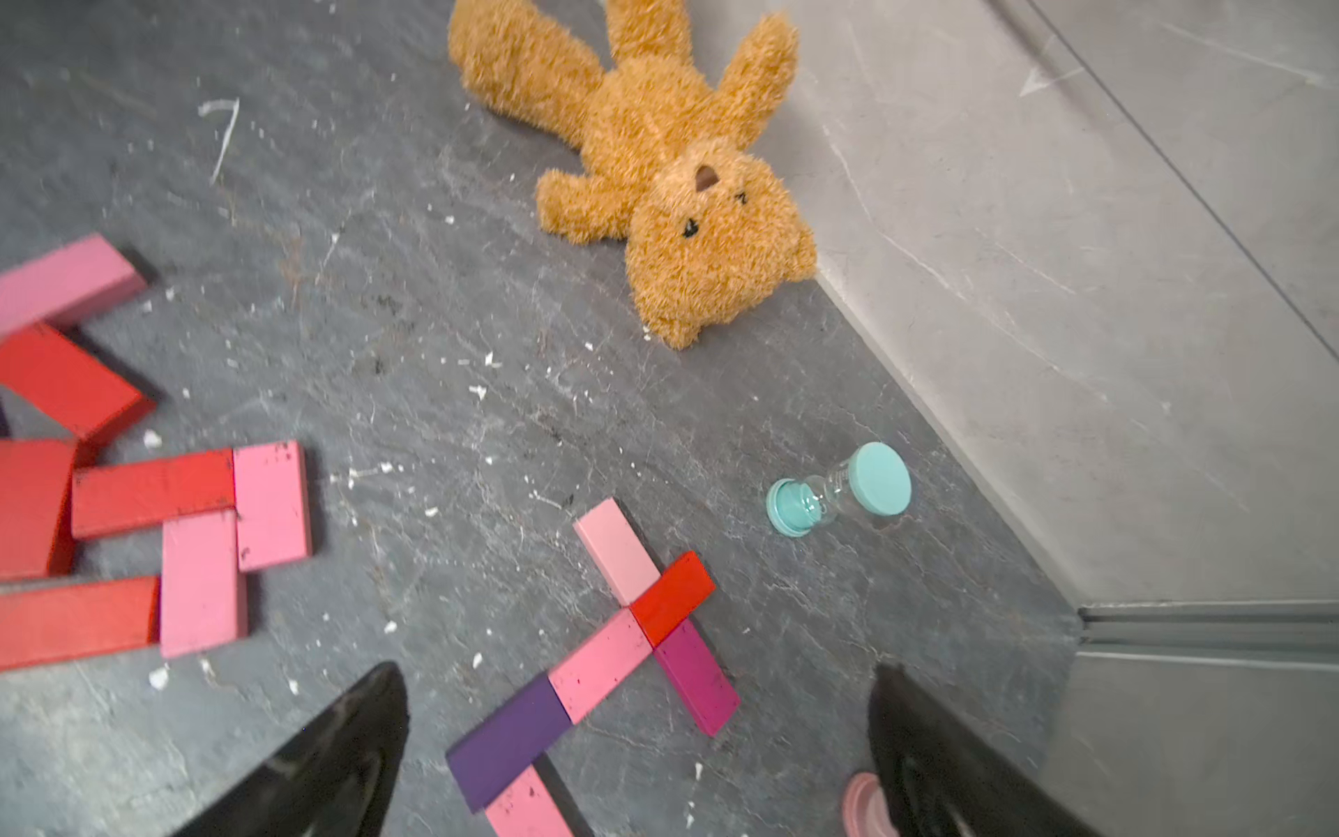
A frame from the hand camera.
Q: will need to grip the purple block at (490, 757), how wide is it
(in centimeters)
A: Somewhere near 3.2 cm.
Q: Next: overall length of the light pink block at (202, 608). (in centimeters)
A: It measures roughly 6.1 cm.
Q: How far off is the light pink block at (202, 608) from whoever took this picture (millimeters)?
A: Around 226 mm.
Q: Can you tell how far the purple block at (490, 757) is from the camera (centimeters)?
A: It's roughly 24.5 cm from the lens.
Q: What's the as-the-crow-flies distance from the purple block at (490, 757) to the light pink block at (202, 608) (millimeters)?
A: Close to 156 mm.
